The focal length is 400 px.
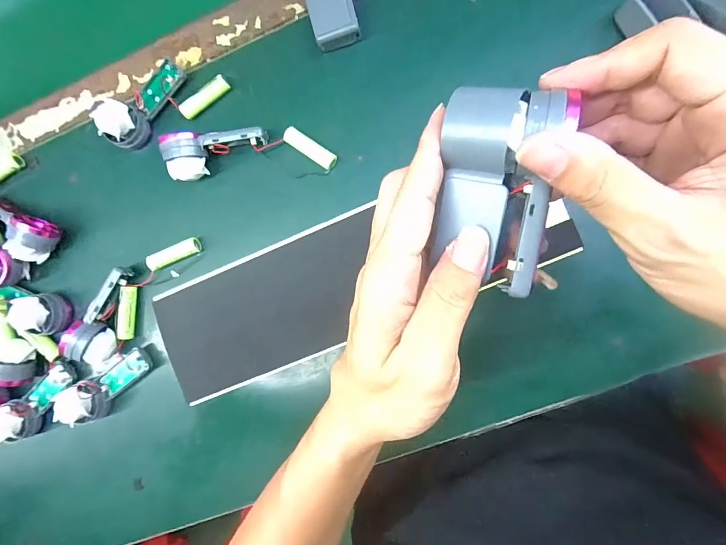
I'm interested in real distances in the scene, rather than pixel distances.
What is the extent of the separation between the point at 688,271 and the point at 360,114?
0.914 ft

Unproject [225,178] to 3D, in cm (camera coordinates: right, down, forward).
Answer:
(-12.9, -8.8, 37.3)

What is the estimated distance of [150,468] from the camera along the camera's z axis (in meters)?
0.39

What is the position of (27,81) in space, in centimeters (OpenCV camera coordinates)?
(-37.9, -21.6, 44.9)

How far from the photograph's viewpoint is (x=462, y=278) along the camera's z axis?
17.9 centimetres

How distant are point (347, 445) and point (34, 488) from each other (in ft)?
1.34

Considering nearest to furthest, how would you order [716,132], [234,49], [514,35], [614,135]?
[716,132] < [614,135] < [514,35] < [234,49]

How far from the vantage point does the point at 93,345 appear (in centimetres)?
36.3

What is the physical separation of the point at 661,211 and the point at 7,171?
20.80 inches

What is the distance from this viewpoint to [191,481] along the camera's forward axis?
38.0 centimetres

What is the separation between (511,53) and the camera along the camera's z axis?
33.6 centimetres

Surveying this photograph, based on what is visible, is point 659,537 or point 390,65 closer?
point 659,537

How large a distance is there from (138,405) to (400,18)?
1.427 feet

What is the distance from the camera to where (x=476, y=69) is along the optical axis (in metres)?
0.34

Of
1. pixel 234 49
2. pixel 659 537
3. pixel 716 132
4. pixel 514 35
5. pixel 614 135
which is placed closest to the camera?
pixel 716 132

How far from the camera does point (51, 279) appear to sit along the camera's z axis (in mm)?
405

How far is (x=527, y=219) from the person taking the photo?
17.8 centimetres

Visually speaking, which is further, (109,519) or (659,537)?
(109,519)

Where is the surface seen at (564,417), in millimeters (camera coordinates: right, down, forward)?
(185, 133, 366)

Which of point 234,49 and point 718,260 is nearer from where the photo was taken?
point 718,260

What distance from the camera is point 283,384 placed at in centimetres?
36.5

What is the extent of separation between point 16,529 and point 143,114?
1.442 ft

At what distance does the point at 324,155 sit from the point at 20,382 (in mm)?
362
